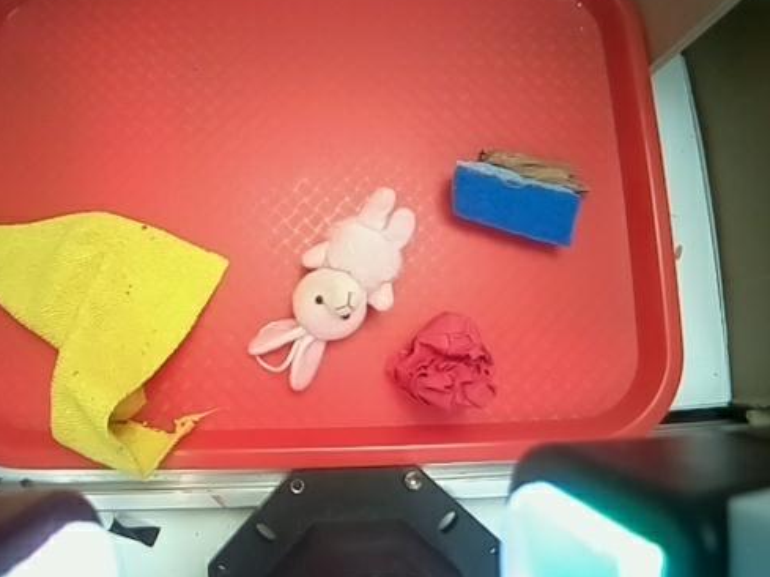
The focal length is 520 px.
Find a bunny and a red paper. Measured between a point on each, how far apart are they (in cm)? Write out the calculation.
Bunny: at (339, 287), depth ~ 25.1 cm
Red paper: at (443, 363), depth ~ 25.5 cm
Difference across the image ~ 6.3 cm
Depth difference = 25.5 - 25.1 = 0.4 cm
Straight-line distance = sqrt(difference across the image**2 + depth difference**2) = sqrt(6.3**2 + 0.4**2) = 6.3 cm
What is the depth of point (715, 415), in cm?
29.9
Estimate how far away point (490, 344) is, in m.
0.287
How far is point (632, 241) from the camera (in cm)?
29.3
